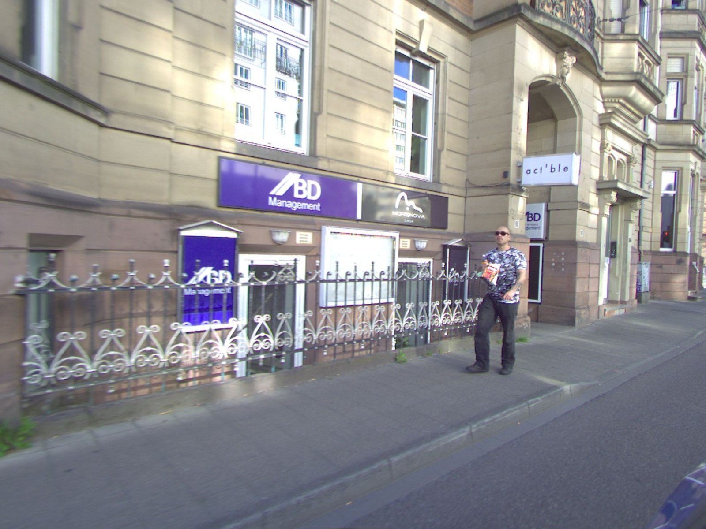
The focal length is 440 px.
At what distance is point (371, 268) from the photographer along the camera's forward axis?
564 cm

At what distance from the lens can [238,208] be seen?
17.1ft

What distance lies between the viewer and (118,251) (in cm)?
422

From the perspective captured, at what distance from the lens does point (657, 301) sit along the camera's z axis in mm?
14691

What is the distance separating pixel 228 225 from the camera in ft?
16.6

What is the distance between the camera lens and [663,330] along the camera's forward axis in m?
9.41

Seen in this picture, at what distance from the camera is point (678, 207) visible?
53.6 ft

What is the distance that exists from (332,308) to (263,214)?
1.65 metres

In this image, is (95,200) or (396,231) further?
(396,231)

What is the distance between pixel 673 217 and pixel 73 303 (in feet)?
71.3

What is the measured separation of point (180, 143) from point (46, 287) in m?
2.15

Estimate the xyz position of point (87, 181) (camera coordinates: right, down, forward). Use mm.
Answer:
(-2413, -726, 3939)

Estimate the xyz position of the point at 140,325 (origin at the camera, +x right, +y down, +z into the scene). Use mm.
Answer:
(-2131, 593, 4361)

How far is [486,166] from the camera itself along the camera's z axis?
26.4ft

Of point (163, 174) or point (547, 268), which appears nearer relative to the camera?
point (163, 174)

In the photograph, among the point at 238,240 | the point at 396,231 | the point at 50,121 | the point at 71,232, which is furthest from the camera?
the point at 396,231

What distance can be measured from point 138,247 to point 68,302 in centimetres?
81

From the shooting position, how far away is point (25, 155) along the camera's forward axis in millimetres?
3240

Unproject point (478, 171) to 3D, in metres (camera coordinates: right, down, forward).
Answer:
(2.33, -1.67, 8.17)

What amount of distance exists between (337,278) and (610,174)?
28.3 ft

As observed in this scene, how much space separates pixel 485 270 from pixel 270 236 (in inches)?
105

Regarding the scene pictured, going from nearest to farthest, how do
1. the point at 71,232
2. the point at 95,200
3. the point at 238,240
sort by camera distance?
the point at 71,232 → the point at 95,200 → the point at 238,240
